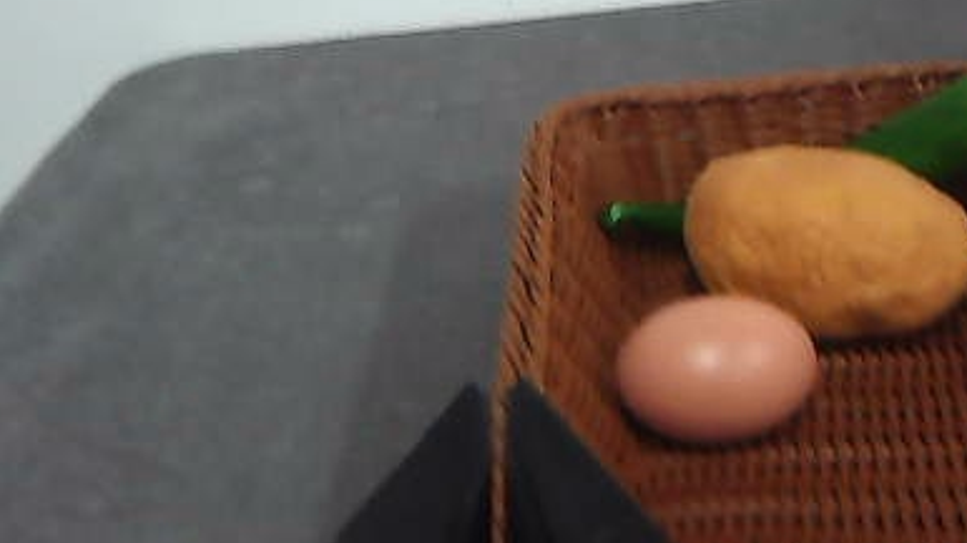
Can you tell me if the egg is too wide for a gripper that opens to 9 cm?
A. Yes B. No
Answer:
B
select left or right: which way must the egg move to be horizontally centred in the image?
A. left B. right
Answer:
A
